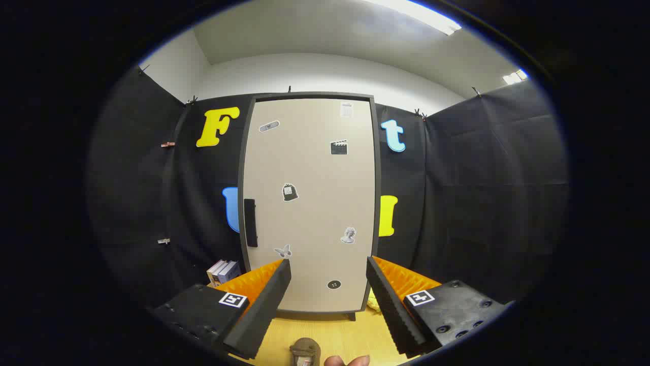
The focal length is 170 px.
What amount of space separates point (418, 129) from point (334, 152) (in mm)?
1017

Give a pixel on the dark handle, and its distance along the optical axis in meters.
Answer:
(250, 222), 0.403 meters

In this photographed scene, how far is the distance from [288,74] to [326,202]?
3.988ft

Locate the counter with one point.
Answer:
[330, 330]

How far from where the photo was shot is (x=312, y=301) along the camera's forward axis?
0.417 meters

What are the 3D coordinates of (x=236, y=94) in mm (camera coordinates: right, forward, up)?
(-659, 863, 782)

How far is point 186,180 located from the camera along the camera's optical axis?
2.380ft

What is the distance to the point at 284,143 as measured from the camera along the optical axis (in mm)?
412

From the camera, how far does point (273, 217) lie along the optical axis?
40.8 cm

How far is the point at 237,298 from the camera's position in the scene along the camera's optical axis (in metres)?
0.063

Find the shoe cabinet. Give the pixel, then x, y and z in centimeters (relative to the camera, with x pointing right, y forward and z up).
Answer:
(309, 203), at (-4.9, 40.9, -3.9)

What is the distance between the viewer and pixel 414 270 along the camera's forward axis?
0.968 metres

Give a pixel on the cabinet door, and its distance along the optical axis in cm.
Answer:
(304,168), 41.0 cm

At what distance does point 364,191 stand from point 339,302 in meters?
0.417

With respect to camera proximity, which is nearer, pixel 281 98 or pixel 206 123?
pixel 281 98

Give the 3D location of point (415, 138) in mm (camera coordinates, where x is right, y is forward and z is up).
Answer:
(629, 1049, 433)

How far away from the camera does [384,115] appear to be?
1.030m

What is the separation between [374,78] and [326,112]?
1155 mm

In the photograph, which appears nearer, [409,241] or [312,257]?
[312,257]

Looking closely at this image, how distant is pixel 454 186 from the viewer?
32.41 inches

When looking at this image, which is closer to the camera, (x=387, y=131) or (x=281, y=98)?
(x=281, y=98)

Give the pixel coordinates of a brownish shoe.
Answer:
(304, 351)
